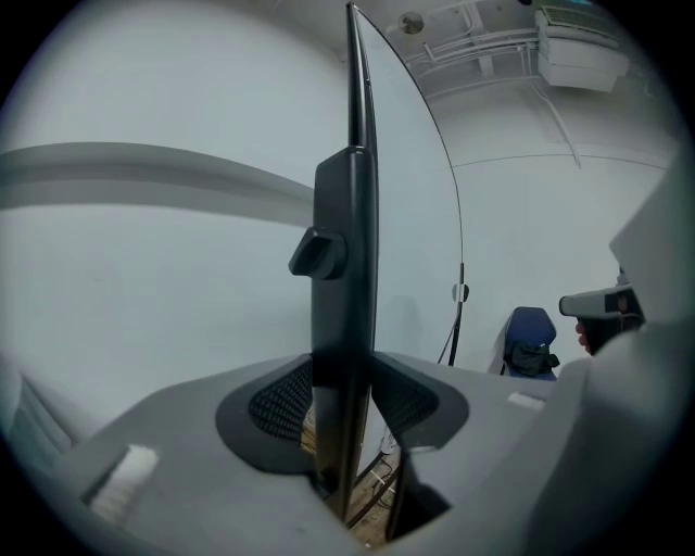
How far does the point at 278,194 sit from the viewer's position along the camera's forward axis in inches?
27.13

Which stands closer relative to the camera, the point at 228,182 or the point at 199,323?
the point at 199,323

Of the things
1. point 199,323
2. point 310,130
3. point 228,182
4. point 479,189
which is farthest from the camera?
point 479,189

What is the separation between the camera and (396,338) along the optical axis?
1.341m

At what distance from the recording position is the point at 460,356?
4.361 feet

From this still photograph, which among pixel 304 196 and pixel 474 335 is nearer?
pixel 304 196

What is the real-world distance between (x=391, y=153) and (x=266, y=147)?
1.325 m

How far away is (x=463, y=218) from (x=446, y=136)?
3.210 feet

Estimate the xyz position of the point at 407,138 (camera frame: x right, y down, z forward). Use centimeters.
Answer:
(71.5, -157.2, 148.5)

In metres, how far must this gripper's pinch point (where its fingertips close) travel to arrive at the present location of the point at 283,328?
0.708

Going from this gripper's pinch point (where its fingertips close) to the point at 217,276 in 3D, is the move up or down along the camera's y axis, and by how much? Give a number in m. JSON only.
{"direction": "up", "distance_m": 0.050}

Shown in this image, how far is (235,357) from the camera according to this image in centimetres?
53.9

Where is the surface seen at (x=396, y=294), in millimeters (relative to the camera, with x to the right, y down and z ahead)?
(433, 163, 1333)

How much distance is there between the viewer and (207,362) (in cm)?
45.5

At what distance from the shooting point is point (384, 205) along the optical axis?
4.210 ft

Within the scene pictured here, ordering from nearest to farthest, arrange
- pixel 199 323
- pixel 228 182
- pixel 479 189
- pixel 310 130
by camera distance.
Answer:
1. pixel 199 323
2. pixel 228 182
3. pixel 310 130
4. pixel 479 189

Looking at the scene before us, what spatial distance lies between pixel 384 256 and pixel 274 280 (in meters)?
0.884

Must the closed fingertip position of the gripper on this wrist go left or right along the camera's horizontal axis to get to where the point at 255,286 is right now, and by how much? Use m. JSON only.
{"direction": "left", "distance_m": 0.376}

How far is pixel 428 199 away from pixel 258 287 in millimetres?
1716

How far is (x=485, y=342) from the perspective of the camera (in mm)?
1187

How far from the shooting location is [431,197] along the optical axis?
148.3cm

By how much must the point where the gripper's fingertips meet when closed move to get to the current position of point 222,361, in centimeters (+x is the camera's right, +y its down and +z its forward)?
(-47.8, 27.5, 38.7)

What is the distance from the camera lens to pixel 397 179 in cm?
140.5

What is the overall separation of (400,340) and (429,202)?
4.567 feet

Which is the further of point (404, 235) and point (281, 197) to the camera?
point (404, 235)

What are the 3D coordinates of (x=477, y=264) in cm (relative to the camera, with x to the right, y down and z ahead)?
(120.1, -10.1, 125.6)

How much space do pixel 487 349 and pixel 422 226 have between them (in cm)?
134.4
